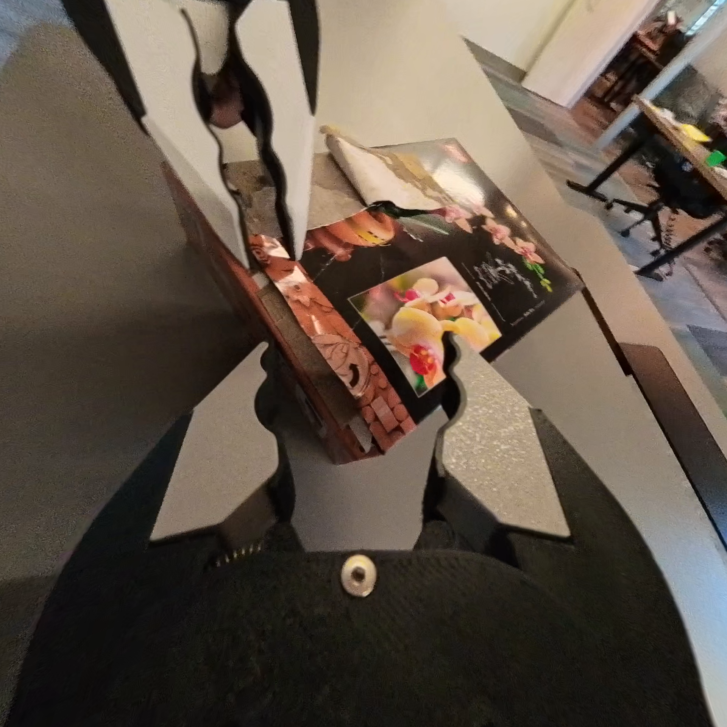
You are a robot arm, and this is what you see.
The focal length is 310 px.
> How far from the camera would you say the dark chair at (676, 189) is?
Around 240.1 centimetres.
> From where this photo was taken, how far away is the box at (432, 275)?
Around 19.2 centimetres.
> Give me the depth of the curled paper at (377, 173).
Around 20.8 centimetres.
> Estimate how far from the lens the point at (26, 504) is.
Around 13.1 centimetres.
